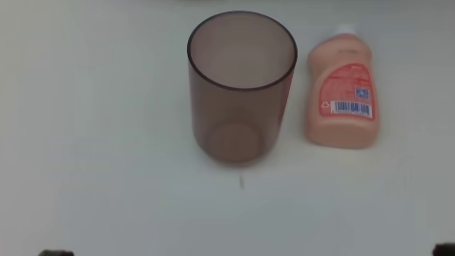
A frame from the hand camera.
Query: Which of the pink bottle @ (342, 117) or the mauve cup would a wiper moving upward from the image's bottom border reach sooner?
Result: the pink bottle
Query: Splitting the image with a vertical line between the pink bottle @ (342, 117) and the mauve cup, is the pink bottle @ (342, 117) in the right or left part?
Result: right
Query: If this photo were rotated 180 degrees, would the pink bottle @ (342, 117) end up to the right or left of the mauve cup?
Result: left
